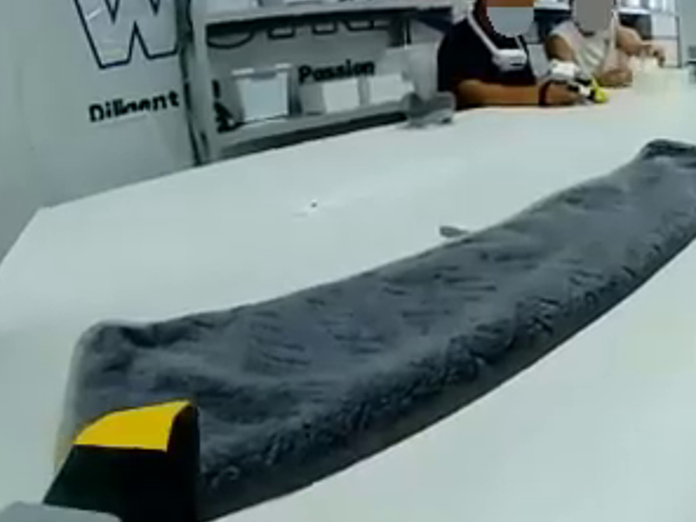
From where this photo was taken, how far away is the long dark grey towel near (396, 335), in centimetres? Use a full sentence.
The depth of the long dark grey towel near (396, 335) is 30 cm.
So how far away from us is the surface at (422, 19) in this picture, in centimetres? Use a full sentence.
Seen from the camera, the surface at (422, 19) lies at a depth of 302 cm.
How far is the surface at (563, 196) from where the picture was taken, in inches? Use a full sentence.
The camera is separated from the surface at (563, 196) by 18 in.
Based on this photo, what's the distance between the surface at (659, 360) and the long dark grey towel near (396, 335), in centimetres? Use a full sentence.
The distance of the surface at (659, 360) from the long dark grey towel near (396, 335) is about 16 cm.
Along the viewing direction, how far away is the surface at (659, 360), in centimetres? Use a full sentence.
In camera coordinates, the surface at (659, 360) has a depth of 24 cm.
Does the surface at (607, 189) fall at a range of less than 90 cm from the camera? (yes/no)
yes
